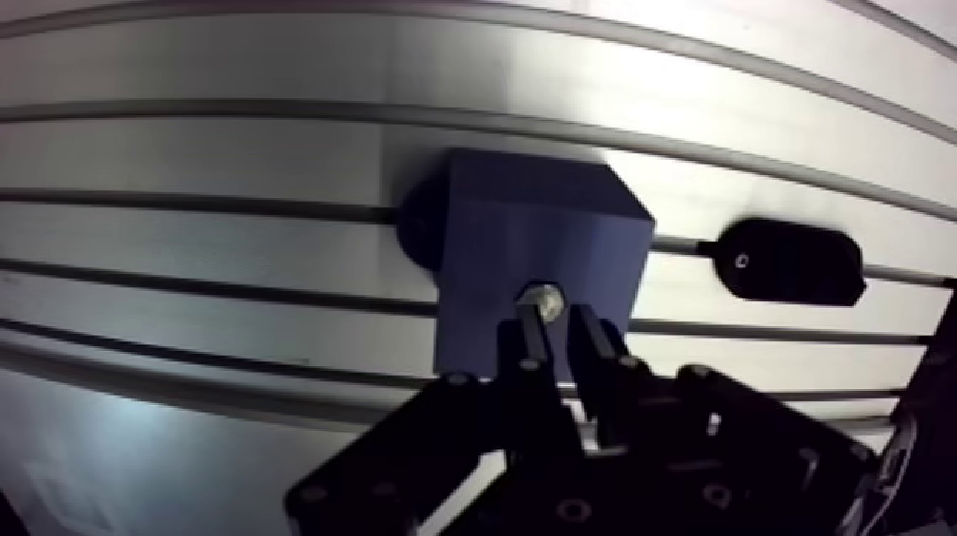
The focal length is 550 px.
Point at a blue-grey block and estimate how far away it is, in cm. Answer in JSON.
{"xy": [550, 223], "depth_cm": 18.7}
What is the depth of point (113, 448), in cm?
32.5
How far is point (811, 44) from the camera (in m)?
0.214
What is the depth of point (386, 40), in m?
0.221
